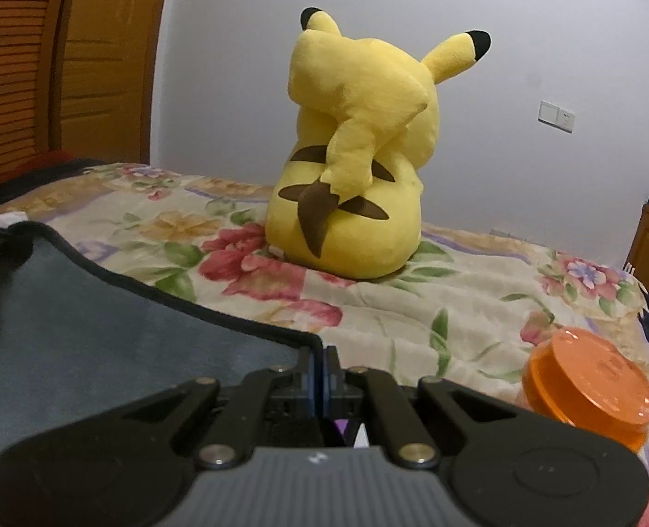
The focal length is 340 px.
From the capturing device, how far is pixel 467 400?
0.074 metres

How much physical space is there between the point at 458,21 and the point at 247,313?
4.552 ft

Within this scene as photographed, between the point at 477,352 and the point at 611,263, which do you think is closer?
the point at 477,352

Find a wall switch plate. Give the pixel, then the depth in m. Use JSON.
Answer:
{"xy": [551, 115], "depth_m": 1.073}

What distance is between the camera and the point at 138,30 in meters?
1.210

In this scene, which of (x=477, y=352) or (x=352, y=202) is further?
(x=352, y=202)

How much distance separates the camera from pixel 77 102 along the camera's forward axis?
1082 millimetres

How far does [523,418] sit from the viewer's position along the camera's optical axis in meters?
0.061

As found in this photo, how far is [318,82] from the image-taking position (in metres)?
0.381

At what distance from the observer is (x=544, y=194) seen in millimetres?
1208

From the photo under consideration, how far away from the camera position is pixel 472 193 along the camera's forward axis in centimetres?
131.4

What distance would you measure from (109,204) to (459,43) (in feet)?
2.318

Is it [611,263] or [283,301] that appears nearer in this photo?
[283,301]

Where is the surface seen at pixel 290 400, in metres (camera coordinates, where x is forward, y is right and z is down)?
(0.087, -0.009, 0.037)

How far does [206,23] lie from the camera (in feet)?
4.258

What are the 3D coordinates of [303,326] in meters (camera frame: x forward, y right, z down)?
(0.359, -0.023, 0.067)

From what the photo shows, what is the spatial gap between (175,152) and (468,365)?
176.0 cm

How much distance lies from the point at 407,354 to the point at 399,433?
0.963 ft

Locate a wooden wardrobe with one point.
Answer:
(42, 65)
